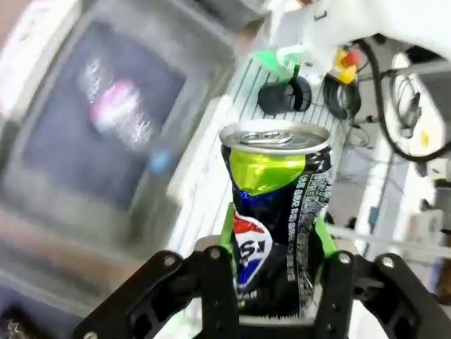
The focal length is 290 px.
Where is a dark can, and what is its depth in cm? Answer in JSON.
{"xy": [277, 159], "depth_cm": 10.8}
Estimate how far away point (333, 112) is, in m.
0.836
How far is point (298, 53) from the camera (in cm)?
64.8
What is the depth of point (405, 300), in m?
0.082
